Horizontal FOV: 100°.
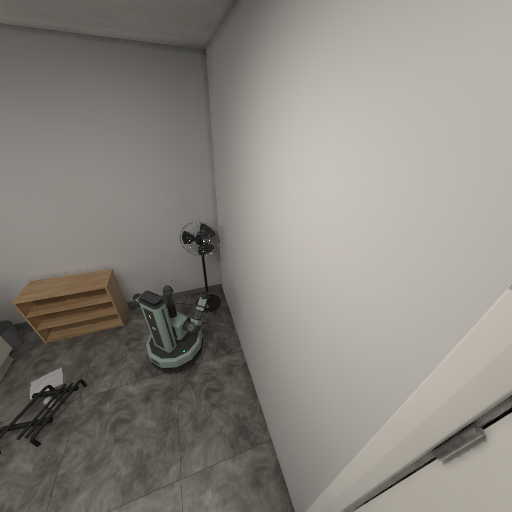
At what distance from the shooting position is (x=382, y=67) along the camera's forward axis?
38.9 centimetres

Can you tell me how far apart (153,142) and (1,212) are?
142.5 centimetres

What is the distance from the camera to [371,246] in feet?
1.557

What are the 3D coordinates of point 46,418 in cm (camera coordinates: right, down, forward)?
(-160.1, 124.2, 163.2)

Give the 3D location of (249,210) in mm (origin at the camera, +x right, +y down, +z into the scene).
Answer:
(-39, -275, 1289)

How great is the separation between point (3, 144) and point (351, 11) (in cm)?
245.9

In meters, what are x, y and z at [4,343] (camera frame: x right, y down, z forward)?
(-2.351, 0.818, 1.996)

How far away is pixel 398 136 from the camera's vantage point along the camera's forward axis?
0.381 meters

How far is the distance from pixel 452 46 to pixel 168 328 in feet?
6.793

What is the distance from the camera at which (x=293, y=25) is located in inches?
24.14

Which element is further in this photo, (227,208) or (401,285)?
(227,208)

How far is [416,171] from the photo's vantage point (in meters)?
0.362

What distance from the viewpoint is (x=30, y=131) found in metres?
1.640

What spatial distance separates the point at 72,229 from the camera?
2085mm

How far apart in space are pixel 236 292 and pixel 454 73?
6.507ft

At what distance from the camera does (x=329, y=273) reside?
635 mm

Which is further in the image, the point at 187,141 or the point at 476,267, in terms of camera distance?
the point at 187,141

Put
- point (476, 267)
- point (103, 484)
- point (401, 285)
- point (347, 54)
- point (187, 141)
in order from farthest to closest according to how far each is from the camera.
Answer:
point (187, 141) > point (103, 484) > point (347, 54) > point (401, 285) > point (476, 267)

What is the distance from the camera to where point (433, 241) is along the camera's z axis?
35.4 cm

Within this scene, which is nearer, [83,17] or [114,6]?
[114,6]

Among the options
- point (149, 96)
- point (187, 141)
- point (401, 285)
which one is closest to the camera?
point (401, 285)

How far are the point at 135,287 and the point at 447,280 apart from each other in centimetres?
294.8

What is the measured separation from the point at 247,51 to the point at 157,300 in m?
1.624
